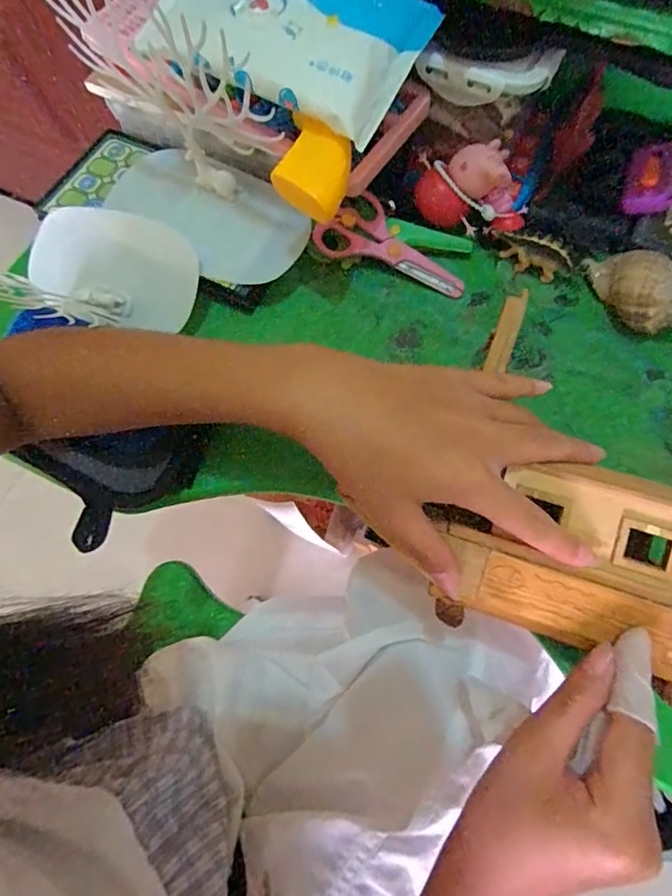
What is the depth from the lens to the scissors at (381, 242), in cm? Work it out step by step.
Edges: (360, 198), (461, 297)
True size across the line of sight ≈ 11.1 cm
Size in the image = √((461 − 360)² + (297 − 198)²) = 141 px
Focal length ≈ 490 px
Depth = focal length × true size ÷ size in the image = 490 × 11.1 ÷ 141 = 38.6 cm
